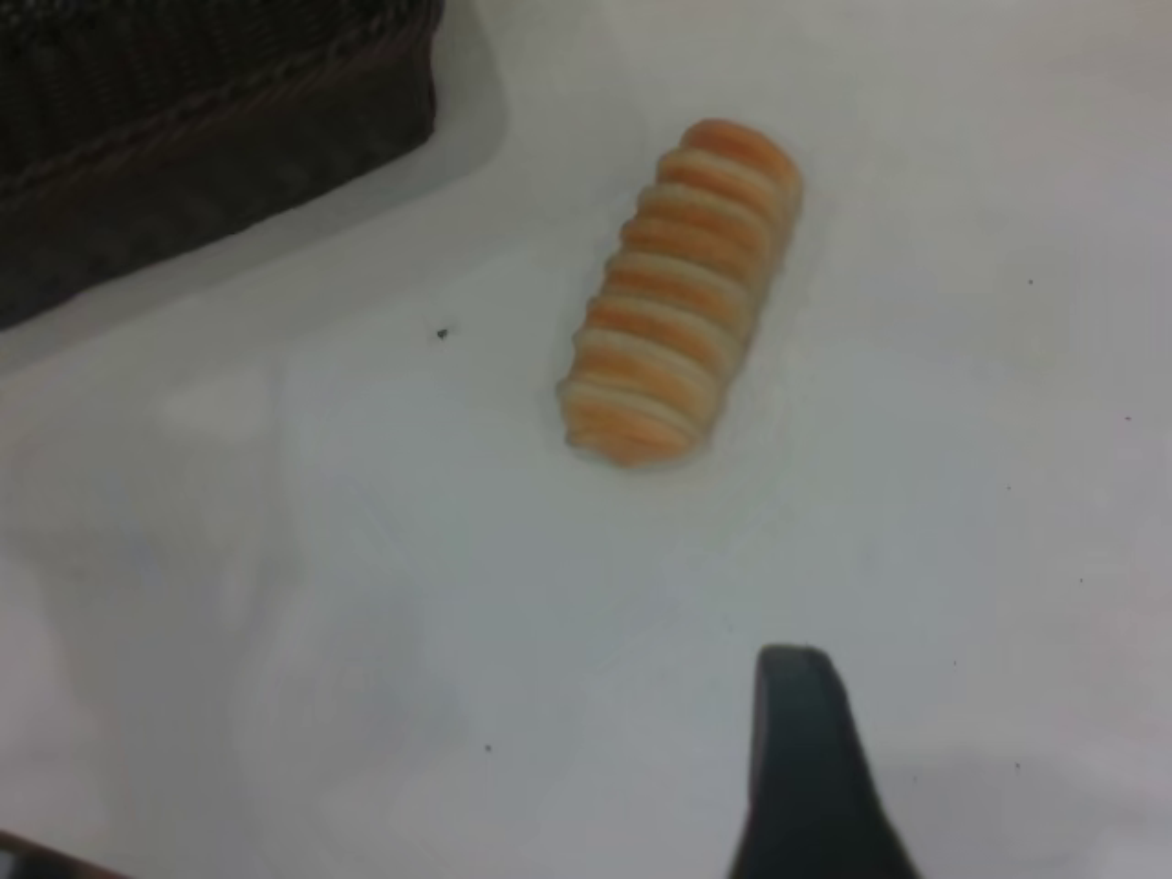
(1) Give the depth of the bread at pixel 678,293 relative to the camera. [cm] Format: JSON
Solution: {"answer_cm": 42.6}
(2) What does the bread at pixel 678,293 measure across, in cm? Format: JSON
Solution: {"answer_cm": 6.5}
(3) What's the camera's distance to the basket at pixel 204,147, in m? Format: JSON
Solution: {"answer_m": 0.429}
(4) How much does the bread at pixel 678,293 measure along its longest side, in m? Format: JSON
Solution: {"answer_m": 0.144}
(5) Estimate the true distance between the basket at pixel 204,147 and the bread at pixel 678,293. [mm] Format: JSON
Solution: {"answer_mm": 190}
